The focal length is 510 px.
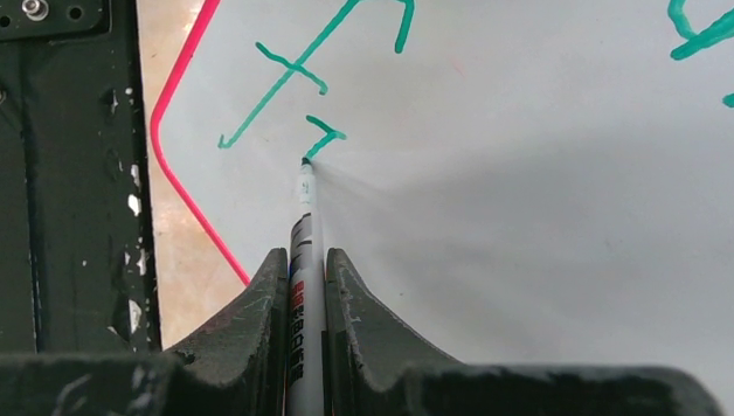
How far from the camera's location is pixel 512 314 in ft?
0.556

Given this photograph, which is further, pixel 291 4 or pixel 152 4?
pixel 152 4

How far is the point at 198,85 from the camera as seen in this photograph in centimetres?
20.8

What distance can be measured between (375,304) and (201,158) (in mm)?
157

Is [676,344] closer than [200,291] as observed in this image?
Yes

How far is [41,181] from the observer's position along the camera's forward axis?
26.4cm

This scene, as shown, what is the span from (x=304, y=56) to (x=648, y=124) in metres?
0.106

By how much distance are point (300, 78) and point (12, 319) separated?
0.216 meters

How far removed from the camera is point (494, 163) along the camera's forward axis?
0.491 feet

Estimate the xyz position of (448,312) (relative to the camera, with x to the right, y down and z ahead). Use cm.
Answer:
(2.8, 3.7, 18.4)

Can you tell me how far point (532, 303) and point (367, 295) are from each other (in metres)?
0.080

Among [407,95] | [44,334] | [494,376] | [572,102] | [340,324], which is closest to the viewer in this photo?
[494,376]

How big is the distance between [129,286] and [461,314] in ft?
0.608

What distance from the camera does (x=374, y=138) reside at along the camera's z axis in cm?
17.0

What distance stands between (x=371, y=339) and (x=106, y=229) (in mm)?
236

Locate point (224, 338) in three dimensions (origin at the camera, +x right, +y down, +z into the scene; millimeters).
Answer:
(-23, 21, 79)

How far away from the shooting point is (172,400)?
3.1 cm

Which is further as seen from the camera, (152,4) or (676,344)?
(152,4)

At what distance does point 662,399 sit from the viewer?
3.5cm

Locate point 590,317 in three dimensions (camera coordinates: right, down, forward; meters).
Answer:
(0.065, 0.032, 0.155)

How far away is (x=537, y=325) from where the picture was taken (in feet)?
0.545

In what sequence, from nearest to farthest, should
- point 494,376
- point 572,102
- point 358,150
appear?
point 494,376
point 572,102
point 358,150

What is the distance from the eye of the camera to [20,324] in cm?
26.0
